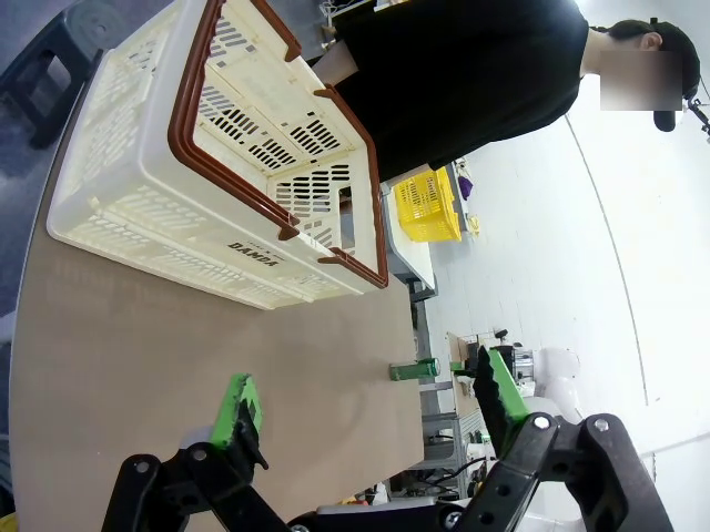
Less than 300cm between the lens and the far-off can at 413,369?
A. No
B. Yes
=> B. Yes
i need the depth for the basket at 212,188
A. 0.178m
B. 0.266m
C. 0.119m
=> B. 0.266m
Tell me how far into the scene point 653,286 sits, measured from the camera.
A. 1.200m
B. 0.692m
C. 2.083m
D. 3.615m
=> D. 3.615m
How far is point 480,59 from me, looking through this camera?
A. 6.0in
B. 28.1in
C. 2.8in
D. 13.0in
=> B. 28.1in
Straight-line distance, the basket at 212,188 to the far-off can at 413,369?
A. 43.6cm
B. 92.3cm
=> B. 92.3cm
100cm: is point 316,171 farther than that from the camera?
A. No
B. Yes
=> A. No
